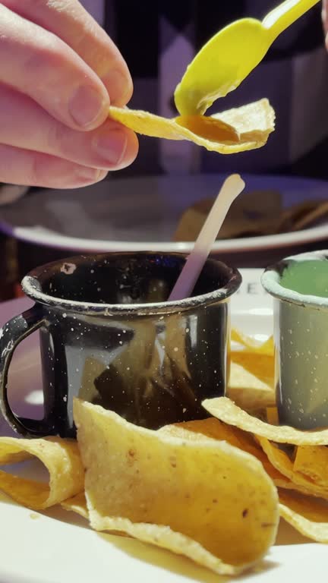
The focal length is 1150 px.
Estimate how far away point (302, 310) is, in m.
0.334
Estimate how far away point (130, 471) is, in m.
0.311
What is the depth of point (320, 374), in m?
0.336
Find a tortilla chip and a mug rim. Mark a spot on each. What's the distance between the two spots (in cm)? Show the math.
Tortilla chip: at (184, 487), depth ≈ 30.2 cm
Mug rim: at (126, 309), depth ≈ 32.2 cm
Gap in the image plane ≈ 4.9 cm
Depth gap = 32.2 − 30.2 = 2.0 cm
Straight-line distance = √(gap in the image plane² + depth gap²) = √(4.9² + 2.0²) = 5.3 cm
